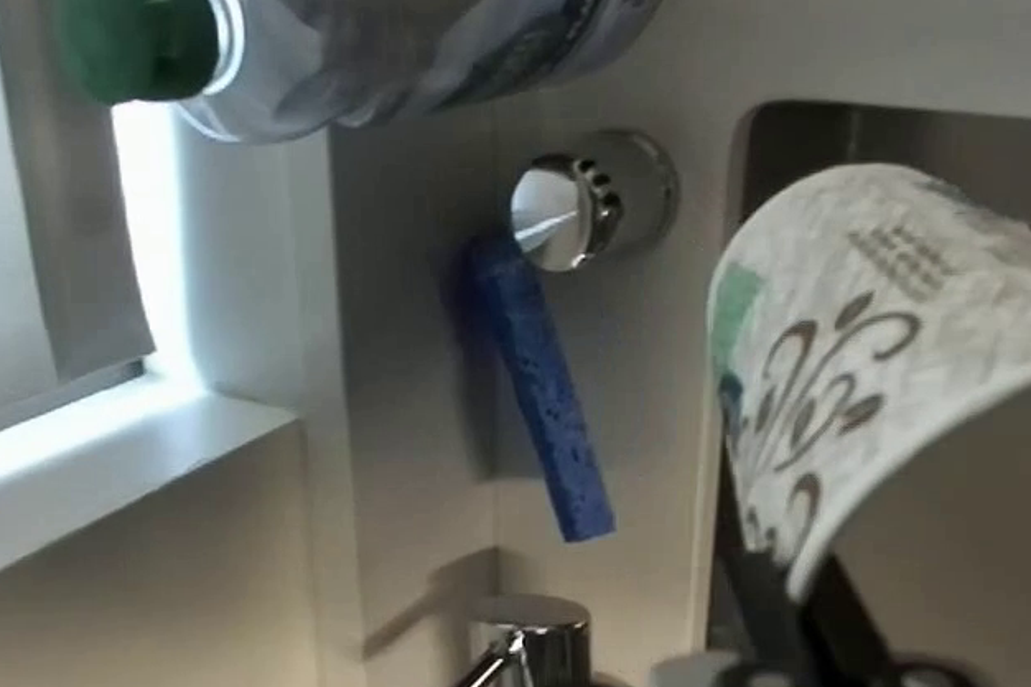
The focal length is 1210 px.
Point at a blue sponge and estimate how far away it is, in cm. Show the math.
Pixel: (504, 297)
Opposite edges: (485, 237), (582, 539)
Span in the image = √((582 - 485)² + (539 - 237)²) = 317 px
Actual span ≈ 11.7 cm
Distance from the camera = focal length × actual span / span in the image = 1210 × 11.7 / 317 = 44.7 cm
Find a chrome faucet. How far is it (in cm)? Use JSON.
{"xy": [526, 630], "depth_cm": 46.7}
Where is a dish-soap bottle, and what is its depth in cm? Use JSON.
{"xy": [315, 17], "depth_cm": 28.4}
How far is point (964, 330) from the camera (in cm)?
15.1
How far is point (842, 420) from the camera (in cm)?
15.5
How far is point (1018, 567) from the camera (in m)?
0.211
